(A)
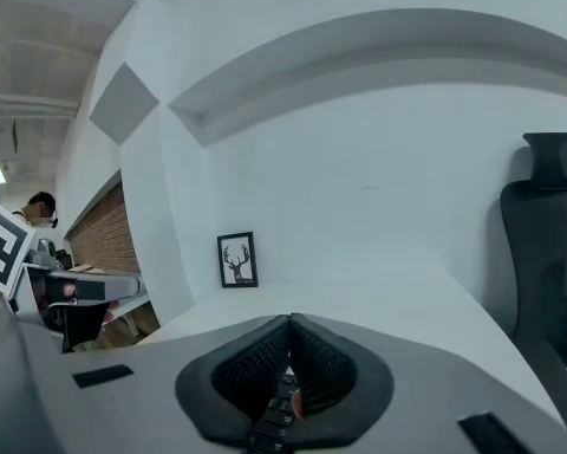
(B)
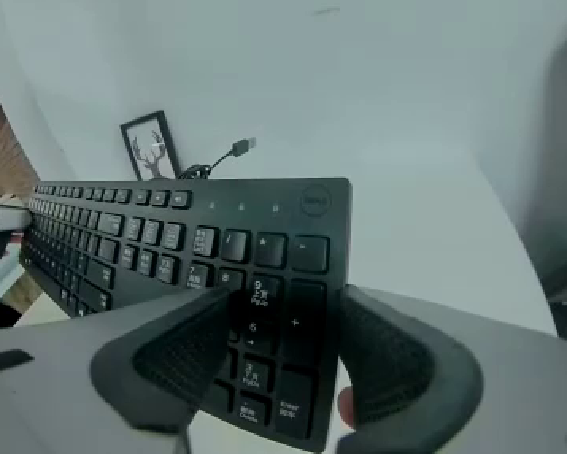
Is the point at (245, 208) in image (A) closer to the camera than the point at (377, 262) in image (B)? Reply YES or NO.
NO
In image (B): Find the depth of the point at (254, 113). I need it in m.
~0.427 meters
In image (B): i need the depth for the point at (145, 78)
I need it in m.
~0.435 meters
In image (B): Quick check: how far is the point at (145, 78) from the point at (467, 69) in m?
~0.647 meters
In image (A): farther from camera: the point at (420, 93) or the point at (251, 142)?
the point at (251, 142)
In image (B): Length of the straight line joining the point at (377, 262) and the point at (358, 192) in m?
~0.140 meters
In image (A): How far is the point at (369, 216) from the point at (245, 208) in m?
~0.421 meters
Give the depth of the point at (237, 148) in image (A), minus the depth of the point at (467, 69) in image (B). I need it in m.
0.353 meters
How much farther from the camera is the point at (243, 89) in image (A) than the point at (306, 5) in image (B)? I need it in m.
0.275 meters
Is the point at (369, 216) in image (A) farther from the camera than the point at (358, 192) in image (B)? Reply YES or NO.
YES
